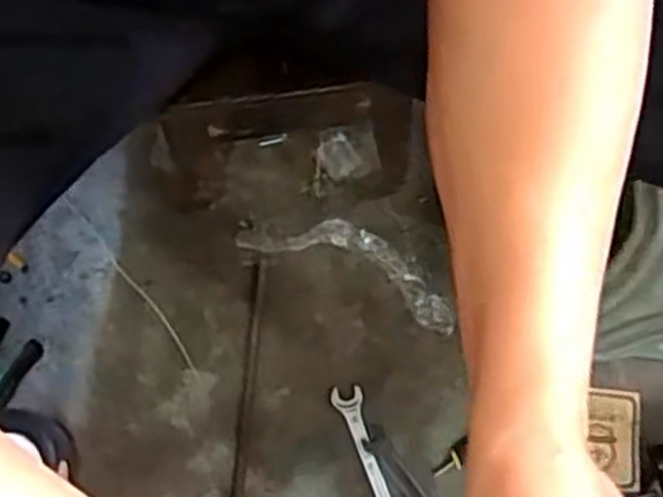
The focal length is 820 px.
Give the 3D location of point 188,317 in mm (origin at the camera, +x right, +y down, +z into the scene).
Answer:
(-139, 68, 795)

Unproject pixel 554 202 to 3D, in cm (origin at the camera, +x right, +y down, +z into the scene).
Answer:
(8.4, -1.7, 30.7)

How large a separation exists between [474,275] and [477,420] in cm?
5.6

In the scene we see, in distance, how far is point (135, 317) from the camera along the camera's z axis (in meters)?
0.80

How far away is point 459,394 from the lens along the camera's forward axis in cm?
77.4

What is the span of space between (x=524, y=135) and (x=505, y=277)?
5.5 centimetres

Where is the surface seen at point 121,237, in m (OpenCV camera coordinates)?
(-0.210, -0.011, 0.820)

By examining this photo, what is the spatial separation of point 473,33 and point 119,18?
7.72 inches

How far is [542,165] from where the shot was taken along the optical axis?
12.20 inches

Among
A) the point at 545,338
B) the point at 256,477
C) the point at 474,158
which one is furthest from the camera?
the point at 256,477

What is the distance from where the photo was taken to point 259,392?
78.1cm

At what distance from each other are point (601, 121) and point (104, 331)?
59.8 cm

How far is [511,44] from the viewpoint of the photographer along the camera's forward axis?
323 mm

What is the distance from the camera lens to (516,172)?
31.5cm

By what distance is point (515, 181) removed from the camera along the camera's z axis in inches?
12.38

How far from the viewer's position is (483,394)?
300mm

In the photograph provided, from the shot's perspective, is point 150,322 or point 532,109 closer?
point 532,109

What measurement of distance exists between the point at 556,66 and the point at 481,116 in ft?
0.11

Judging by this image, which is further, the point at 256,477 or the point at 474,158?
the point at 256,477

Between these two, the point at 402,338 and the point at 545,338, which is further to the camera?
the point at 402,338

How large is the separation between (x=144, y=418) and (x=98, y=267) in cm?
15.6

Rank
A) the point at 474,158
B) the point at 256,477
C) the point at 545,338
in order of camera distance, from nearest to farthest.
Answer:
the point at 545,338 < the point at 474,158 < the point at 256,477

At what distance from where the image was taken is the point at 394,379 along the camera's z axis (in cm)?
77.9
